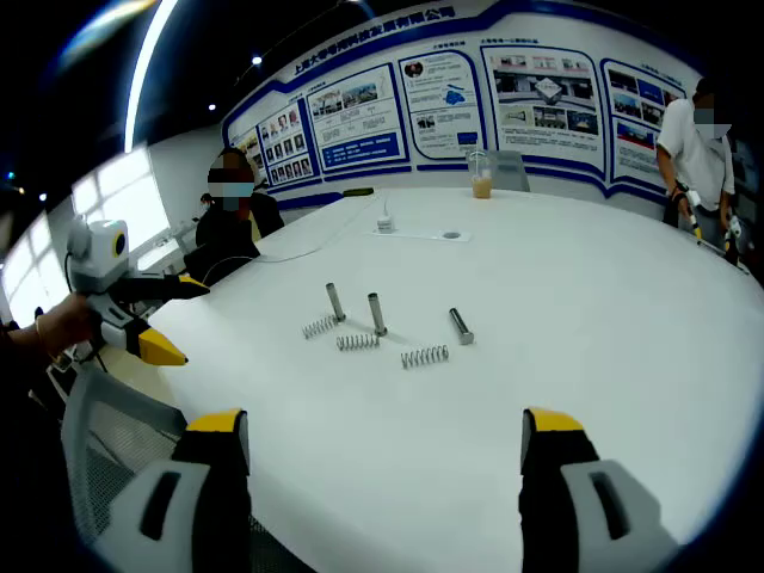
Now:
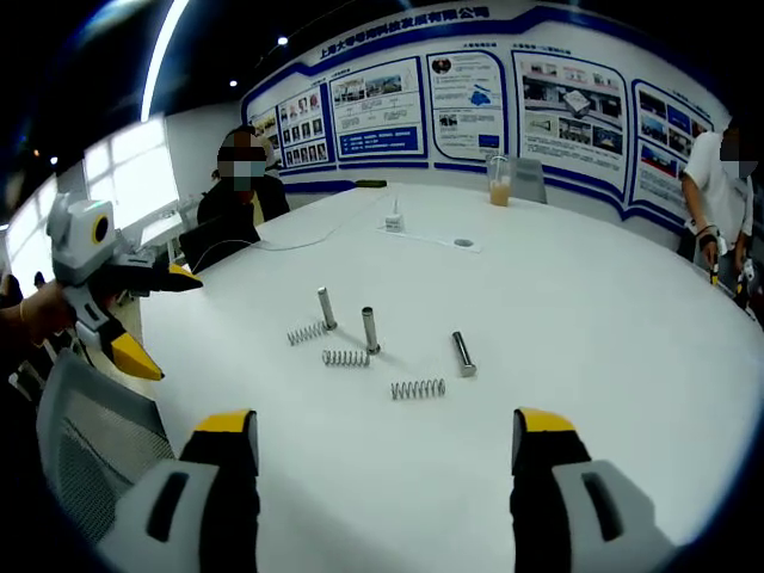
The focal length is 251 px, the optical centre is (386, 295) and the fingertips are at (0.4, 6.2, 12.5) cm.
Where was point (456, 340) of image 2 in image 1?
[452, 315]
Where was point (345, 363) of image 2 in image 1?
[358, 346]
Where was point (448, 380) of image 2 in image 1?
[450, 346]
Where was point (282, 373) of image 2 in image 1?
[300, 362]
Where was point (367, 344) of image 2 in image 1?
[375, 328]
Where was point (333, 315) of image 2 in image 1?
[342, 308]
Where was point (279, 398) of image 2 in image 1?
[296, 388]
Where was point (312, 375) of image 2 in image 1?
[327, 361]
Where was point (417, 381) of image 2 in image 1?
[423, 349]
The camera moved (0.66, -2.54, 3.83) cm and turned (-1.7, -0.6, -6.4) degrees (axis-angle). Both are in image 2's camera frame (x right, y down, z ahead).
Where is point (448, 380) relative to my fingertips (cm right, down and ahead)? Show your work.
Match in image 1: (450, 346)
Lens distortion: small
Corrected for the turn = (450, 346) rotated by (1.7, 0.6, 6.4) degrees = (447, 345)
Parallax in y = 345 - 380 = -35 px
Pixels from centre = 345 - 295 = 50 px
Depth = (focal length * move down - pixels from centre * move ahead) / parallax = (251 * (-2.54) - 50 * 3.83) / (-35) = (-637.54 - 191.5) / (-35) = -829.04 / (-35) = 23.7 cm
Right of the camera: about 6.2 cm
Down from the camera: about 8.5 cm
Offset = (right, down, depth) - fingertips = (6.2, 8.5, 23.7) - (0.4, 6.2, 12.5) = (5.8, 2.3, 11.2) cm
Between the fingers? no
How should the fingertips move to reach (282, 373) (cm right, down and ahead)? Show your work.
Match in image 1: (300, 362)
Lens distortion: too large to triangulate
Estimated depth: about 26.1 cm
Right of the camera: about -11.9 cm
Down from the camera: about 8.9 cm
Offset = (right, down, depth) - fingertips = (-11.9, 8.9, 26.1) - (0.4, 6.2, 12.5) = (-12.3, 2.7, 13.6) cm
Between the fingers? no
